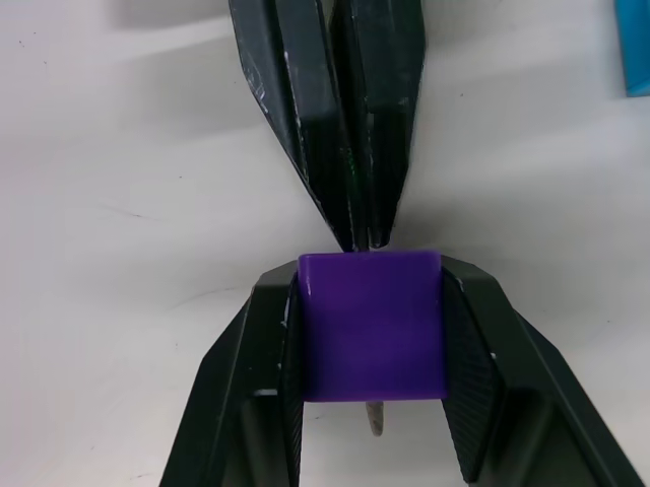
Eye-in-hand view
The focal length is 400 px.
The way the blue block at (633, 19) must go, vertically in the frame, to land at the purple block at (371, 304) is down.
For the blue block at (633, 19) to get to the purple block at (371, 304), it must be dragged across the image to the left.
